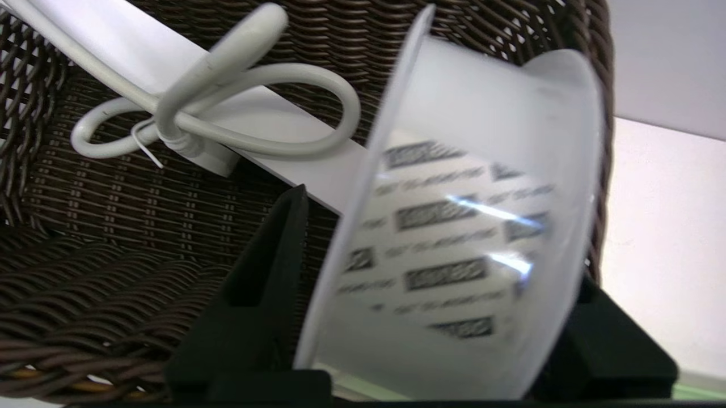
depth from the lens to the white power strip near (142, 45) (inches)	5.9
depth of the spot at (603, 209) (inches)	4.9
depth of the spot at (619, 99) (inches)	9.9
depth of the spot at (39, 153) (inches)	7.9
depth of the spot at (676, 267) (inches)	9.4
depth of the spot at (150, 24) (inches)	6.0
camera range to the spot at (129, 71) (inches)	5.8
